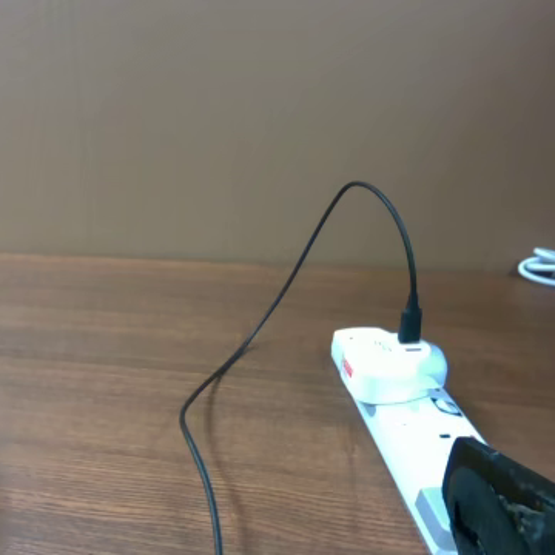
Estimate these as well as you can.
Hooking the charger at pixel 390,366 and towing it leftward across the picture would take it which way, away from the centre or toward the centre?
Toward the centre.

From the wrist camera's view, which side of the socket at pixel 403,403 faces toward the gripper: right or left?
Left.

